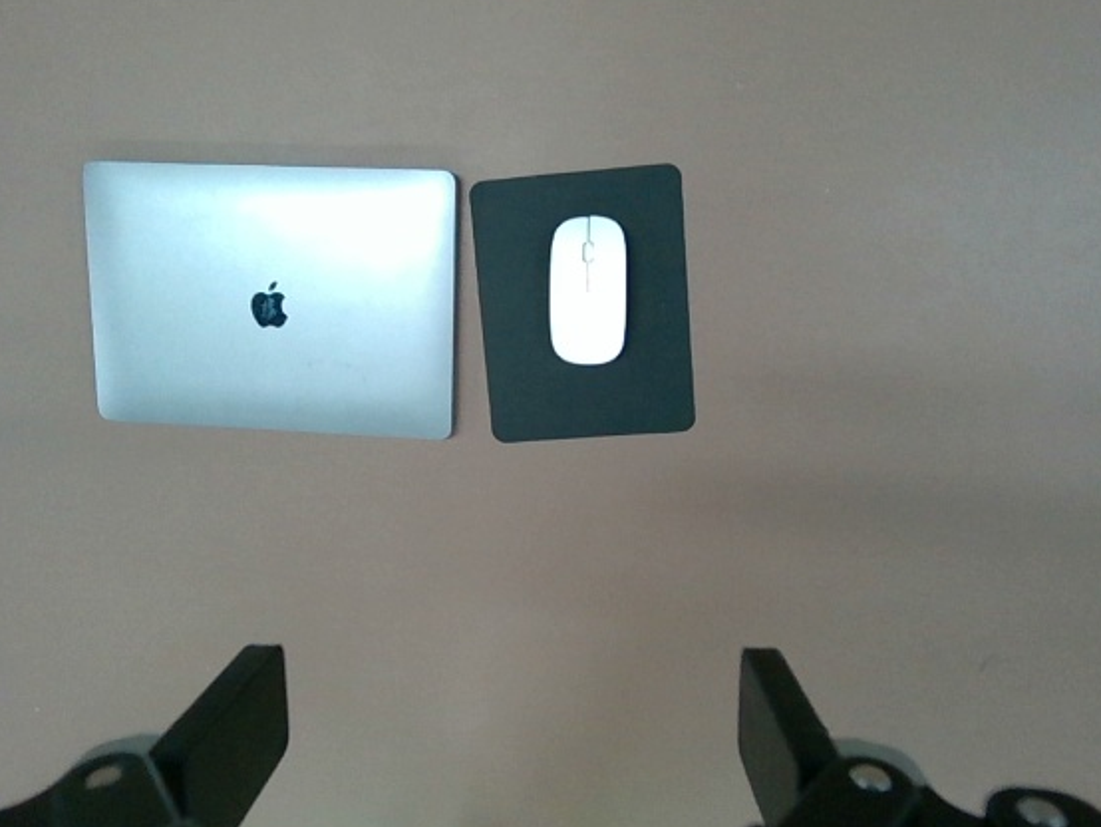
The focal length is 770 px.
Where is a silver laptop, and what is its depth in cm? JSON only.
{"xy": [269, 297], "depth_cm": 62.1}
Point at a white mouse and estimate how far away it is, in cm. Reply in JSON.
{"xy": [587, 247], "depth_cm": 58.6}
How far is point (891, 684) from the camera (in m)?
0.645
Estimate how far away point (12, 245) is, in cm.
63.7
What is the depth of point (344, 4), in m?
0.587
